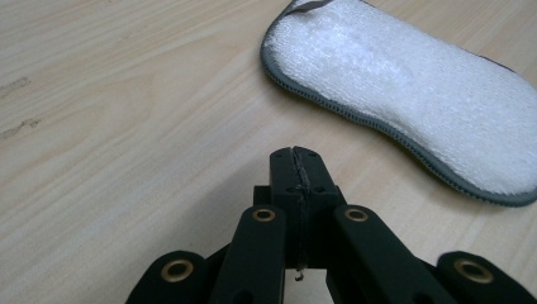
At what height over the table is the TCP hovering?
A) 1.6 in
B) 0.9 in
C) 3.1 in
B) 0.9 in
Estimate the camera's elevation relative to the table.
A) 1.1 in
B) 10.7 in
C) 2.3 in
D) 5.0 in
D) 5.0 in
